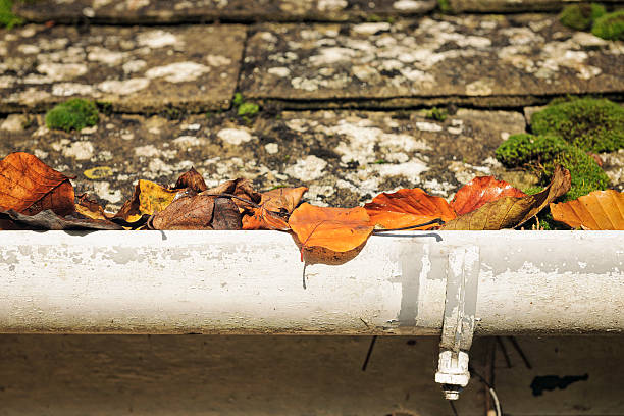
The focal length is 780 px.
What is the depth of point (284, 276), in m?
0.658
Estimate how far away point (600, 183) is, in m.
0.812
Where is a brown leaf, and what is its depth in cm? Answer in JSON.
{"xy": [512, 207], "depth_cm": 70.2}
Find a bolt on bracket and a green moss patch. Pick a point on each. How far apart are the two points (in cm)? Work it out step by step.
Bolt on bracket: at (458, 319), depth ≈ 66.7 cm
Green moss patch: at (551, 158), depth ≈ 84.8 cm
Difference in the image plane ≈ 20.2 cm
Depth difference = 84.8 − 66.7 = 18.1 cm
Distance = √(difference in the image plane² + depth difference²) = √(20.2² + 18.1²) = 27.1 cm
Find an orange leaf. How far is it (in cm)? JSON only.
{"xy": [408, 209], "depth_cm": 74.0}
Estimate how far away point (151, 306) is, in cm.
66.6
